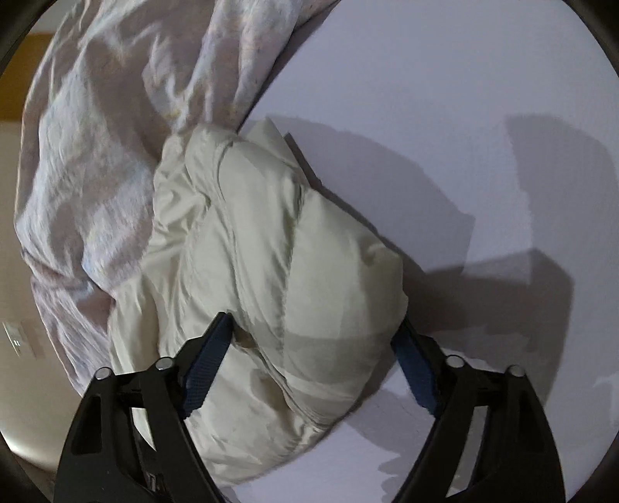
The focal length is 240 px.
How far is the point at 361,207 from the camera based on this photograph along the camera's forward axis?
0.147 metres

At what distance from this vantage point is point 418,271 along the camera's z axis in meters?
0.123

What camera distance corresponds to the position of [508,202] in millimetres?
91

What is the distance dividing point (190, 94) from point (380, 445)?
0.351m

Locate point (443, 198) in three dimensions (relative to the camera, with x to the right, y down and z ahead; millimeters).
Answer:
(75, -31, 114)

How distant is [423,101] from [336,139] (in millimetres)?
70

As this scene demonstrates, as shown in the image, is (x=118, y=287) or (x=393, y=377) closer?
(x=393, y=377)

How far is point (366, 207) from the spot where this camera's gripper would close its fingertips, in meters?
0.076

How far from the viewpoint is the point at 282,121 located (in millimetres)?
194

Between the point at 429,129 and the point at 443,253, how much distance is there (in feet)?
0.247

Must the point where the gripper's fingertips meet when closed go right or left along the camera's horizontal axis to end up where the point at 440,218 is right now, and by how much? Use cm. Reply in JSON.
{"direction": "right", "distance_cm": 7.1}

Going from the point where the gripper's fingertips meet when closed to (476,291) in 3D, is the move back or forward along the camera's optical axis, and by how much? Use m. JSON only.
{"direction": "back", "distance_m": 0.027}

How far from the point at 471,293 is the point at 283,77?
25.2 cm

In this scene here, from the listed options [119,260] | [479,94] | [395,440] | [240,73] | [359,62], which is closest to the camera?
[479,94]

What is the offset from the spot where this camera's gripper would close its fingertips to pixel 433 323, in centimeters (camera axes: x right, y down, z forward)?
(6.8, 0.2, -1.3)

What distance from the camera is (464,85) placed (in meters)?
0.098

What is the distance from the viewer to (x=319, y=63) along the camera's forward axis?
170 mm

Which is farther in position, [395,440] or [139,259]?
[139,259]

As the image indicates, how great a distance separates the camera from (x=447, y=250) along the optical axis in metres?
0.113

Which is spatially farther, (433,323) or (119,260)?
(119,260)

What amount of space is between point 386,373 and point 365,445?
0.229ft

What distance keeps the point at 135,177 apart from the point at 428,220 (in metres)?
0.281

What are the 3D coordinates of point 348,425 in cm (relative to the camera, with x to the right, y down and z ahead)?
(2.9, 12.6, 14.2)

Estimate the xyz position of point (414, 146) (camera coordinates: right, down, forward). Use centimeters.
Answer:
(6.4, -6.6, 12.4)

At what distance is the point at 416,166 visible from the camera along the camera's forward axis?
4.88 inches

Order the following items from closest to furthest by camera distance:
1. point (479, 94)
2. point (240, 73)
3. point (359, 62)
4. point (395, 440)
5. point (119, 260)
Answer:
1. point (479, 94)
2. point (395, 440)
3. point (359, 62)
4. point (240, 73)
5. point (119, 260)

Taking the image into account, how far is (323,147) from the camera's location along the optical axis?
0.542 ft
